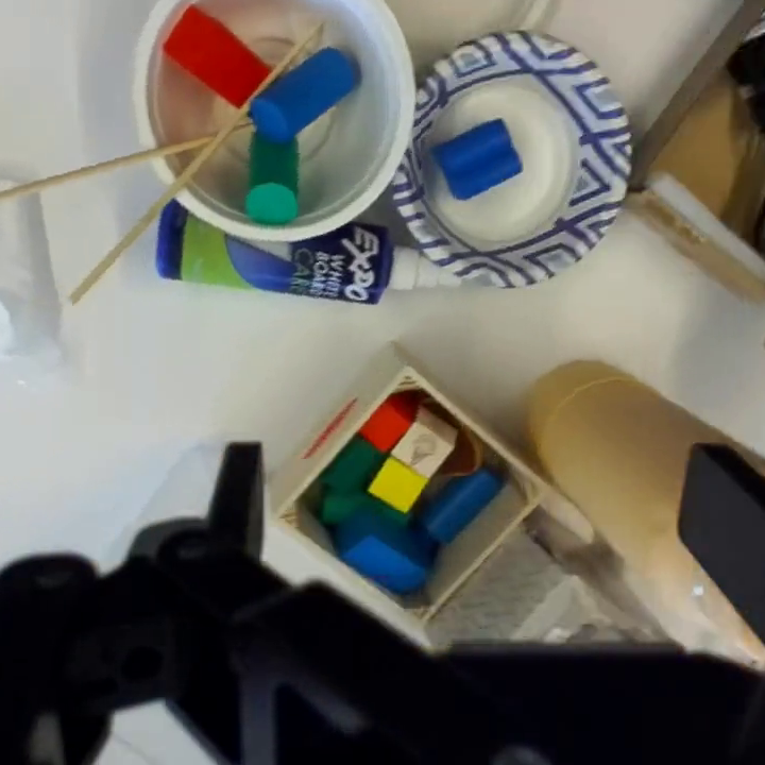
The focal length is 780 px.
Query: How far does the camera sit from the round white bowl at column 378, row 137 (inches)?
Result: approx. 18.3 inches
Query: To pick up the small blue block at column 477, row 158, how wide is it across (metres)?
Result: approx. 0.047 metres
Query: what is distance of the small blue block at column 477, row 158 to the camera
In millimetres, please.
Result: approx. 488 millimetres
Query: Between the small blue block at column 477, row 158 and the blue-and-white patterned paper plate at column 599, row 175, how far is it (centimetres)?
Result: approx. 8.4 centimetres
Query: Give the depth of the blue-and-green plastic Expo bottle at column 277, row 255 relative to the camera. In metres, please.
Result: approx. 0.475 metres
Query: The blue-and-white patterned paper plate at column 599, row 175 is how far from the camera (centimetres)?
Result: approx. 50.4 centimetres
